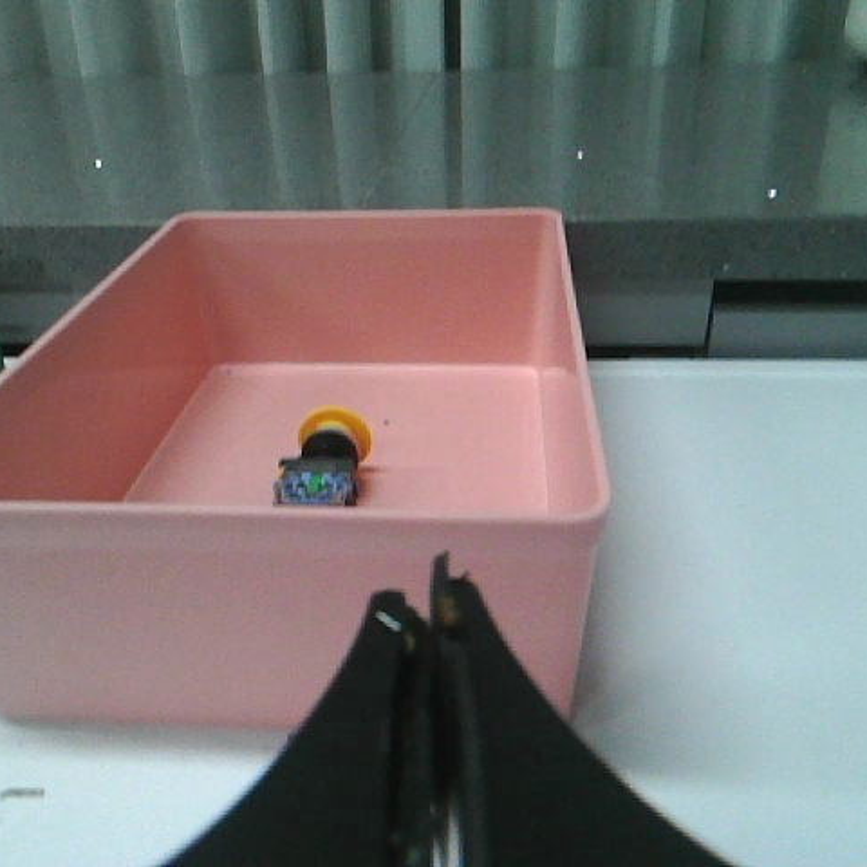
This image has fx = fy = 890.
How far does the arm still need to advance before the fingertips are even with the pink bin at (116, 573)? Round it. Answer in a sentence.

The forward offset of the pink bin at (116, 573) from the gripper's fingertips along the approach axis is 16 centimeters.

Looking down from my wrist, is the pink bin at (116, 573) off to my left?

Yes.

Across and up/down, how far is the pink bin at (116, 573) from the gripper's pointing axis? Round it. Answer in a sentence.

To line the gripper up with the pink bin at (116, 573) in its own frame, it should move 10 centimeters left and 9 centimeters down.

